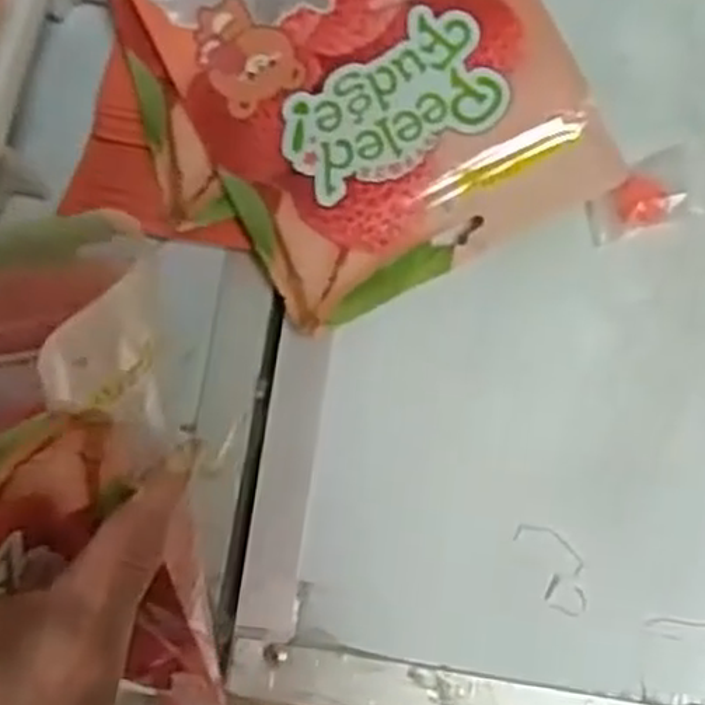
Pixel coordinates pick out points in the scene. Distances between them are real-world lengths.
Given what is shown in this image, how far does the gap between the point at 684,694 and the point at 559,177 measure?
0.730 ft

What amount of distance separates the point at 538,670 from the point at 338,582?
3.67 inches

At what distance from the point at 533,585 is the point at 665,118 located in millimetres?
210

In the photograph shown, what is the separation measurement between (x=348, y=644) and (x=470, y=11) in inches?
10.88

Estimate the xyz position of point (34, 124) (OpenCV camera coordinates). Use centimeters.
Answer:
(-15.0, -10.6, 48.0)

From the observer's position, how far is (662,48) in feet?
1.376

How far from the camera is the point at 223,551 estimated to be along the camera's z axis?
0.413 meters

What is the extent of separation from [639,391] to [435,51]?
0.560 feet

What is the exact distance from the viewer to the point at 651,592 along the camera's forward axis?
14.64 inches

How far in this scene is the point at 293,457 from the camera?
41.6 cm

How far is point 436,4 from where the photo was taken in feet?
1.391

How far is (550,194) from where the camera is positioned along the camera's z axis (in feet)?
1.333

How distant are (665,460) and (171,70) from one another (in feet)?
0.896

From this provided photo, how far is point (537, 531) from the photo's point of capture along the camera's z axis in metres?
0.386

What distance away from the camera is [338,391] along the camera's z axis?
41.5 cm

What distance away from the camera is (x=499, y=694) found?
372 mm

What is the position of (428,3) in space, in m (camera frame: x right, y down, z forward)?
(0.035, -0.149, 0.425)

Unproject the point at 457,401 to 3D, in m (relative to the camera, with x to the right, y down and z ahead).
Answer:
(0.046, 0.022, 0.403)
